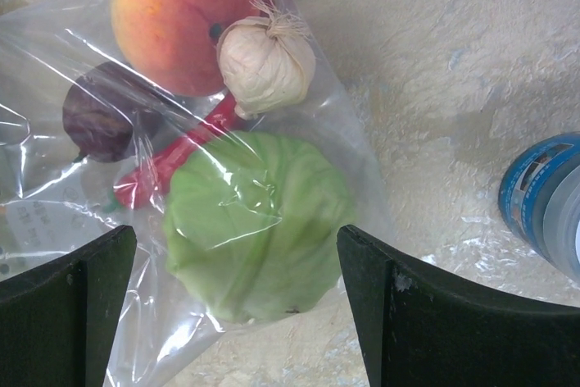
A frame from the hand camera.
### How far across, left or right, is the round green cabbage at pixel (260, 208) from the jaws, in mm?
11 millimetres to the right.

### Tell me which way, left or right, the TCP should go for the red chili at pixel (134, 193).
Left.

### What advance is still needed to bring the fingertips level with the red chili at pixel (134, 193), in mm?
68 millimetres.

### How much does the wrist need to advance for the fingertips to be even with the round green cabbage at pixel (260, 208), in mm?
14 millimetres.

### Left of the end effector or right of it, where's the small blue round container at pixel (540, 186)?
Right.

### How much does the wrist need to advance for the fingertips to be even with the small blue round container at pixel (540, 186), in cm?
1.6 centimetres.

